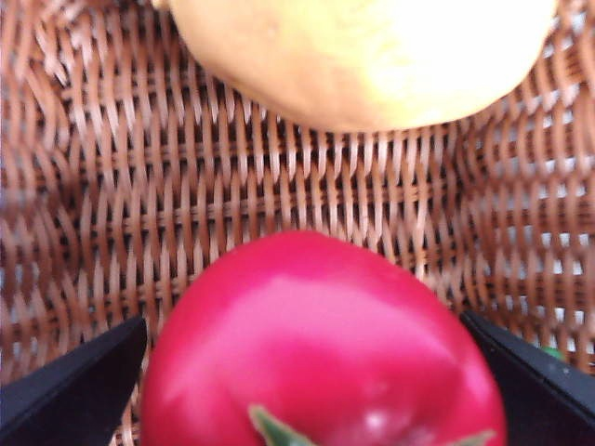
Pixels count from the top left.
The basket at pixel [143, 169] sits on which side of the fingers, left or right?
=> left
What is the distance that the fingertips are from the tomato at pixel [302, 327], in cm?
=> roughly 5.0 centimeters
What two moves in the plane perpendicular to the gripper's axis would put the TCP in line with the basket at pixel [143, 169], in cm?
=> 5.4 centimeters left, then 3.9 centimeters up
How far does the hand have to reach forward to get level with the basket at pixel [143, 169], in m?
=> roughly 0.031 meters
